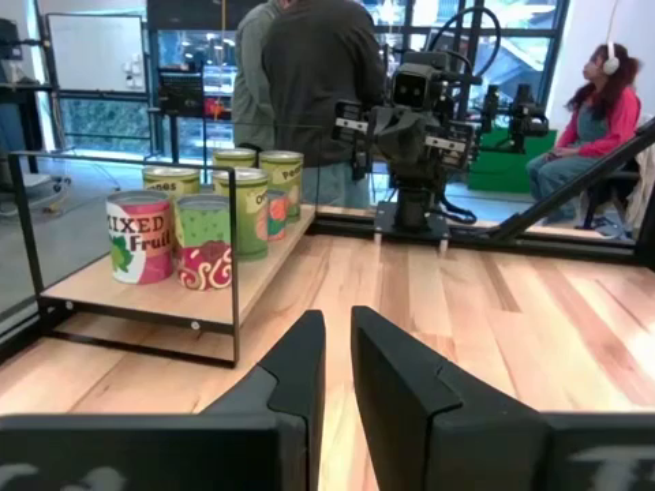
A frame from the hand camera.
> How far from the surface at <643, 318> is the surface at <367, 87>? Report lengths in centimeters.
Approx. 102.5 centimeters.
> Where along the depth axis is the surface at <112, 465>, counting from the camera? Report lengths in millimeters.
Approx. 35 millimeters.
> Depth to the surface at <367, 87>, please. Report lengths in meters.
Approx. 1.369 meters.
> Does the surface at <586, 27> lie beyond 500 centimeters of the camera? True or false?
False.
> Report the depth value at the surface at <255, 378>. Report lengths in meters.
Approx. 0.068 meters.
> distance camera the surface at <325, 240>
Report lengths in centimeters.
Approx. 74.0 centimeters.
